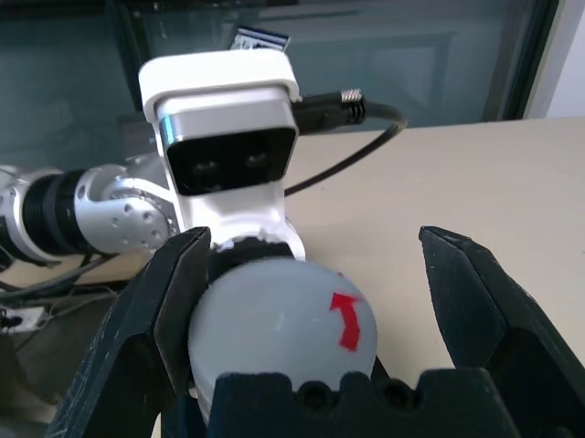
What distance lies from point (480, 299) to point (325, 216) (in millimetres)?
398

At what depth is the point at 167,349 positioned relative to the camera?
0.083m

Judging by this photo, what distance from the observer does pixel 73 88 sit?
95.5cm

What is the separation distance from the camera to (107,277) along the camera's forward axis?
4.187 feet

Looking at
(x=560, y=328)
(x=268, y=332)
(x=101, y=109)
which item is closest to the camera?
(x=268, y=332)

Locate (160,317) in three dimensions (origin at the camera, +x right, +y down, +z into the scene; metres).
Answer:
(-0.027, 0.021, 0.080)

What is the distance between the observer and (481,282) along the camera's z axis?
8.7 cm

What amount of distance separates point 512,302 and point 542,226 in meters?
0.446

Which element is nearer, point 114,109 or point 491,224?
point 491,224

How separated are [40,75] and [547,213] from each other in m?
1.141

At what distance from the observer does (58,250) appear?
0.249 m

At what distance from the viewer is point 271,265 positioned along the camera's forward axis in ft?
0.376

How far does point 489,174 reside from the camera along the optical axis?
558 mm

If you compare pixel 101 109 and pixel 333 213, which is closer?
pixel 333 213

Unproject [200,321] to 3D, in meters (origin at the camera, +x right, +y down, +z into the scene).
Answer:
(-0.024, 0.029, 0.104)

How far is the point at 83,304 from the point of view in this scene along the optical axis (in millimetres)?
1253

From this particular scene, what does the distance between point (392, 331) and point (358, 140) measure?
459 millimetres

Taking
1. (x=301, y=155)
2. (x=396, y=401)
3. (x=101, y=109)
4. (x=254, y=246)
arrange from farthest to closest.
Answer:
(x=101, y=109), (x=301, y=155), (x=254, y=246), (x=396, y=401)

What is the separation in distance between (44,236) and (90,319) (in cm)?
111.6

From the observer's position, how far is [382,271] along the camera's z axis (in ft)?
1.272

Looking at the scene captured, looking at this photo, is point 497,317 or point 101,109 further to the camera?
point 101,109

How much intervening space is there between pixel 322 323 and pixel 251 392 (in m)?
0.042

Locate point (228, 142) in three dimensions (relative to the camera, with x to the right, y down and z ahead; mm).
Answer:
(-20, -29, 131)
